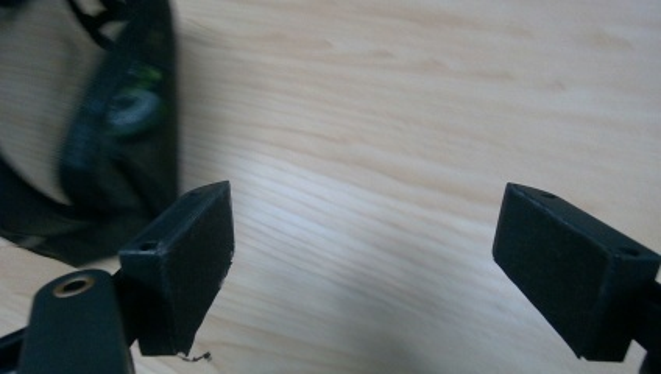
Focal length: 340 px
Q1. Tell me how far into the scene the spot at pixel <538, 128> sits, measured from the camera. Reply in plain English.
A1. It's 20.5cm away.

Q2. camera to the spot at pixel <343, 145> longer than camera to the spot at pixel <303, 88>? Yes or no?
A2. No.

Q3. Depth comparison between the spot at pixel <95, 211> and the spot at pixel <281, 153>: which is farther? Reply in plain English.
A3. The spot at pixel <281, 153> is the more distant one.

Q4. What's the camera depth reading for the spot at pixel <407, 276>? Reply in plain English.
A4. I'd estimate 15.6cm.

Q5. The spot at pixel <417, 292> is how far from the camera? Reply in plain English.
A5. Maybe 15.2cm.

